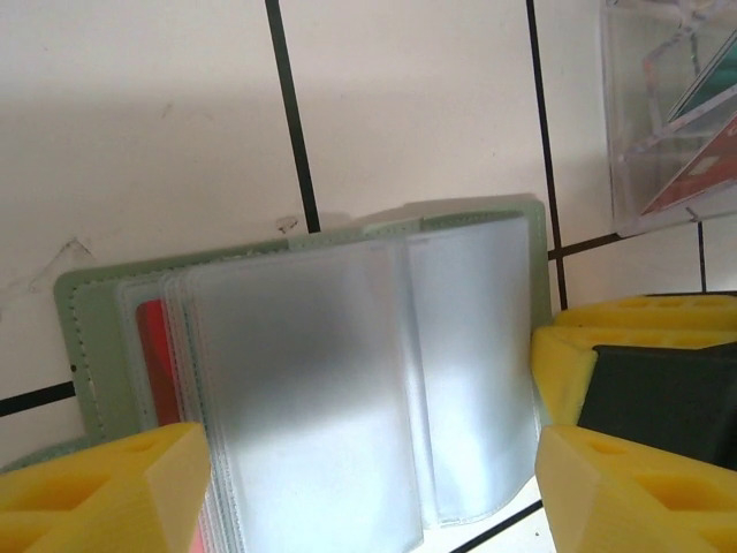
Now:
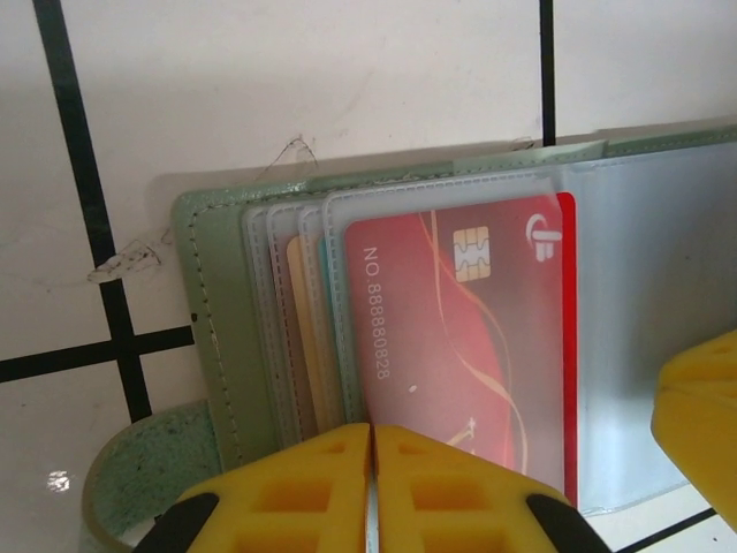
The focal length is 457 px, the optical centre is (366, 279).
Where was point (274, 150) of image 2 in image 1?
[51, 252]
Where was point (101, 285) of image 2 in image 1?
out of view
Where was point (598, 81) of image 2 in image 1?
[350, 166]
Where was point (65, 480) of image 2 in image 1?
out of view
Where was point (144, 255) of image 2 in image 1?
out of view
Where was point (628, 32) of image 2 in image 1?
[371, 127]
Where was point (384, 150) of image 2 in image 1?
[155, 241]
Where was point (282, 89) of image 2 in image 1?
[54, 203]
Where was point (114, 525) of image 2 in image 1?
out of view
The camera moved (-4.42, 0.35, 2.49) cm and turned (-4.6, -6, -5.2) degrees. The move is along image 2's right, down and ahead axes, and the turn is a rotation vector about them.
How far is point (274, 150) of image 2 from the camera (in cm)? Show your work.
In image 1: (51, 252)
Lens distortion: small
Without the rotation = (51, 252) rotated by (4.6, 6, 5.2) degrees = (119, 193)
Parallax in x = 119 − 274 = -155 px
Pixels from centre = 119 − 366 = -247 px
Depth = (focal length × move right − pixels from centre × move ahead) ÷ parallax = (457 × (-4.42) − (-247) × 2.49) ÷ (-155) = (-2019.94 − (-615.03)) ÷ (-155) = -1404.91 ÷ (-155) = 9.1 cm
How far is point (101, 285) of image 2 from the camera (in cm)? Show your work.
In image 1: out of view, so can't triangulate
Depth by eye ≈ 8.2 cm
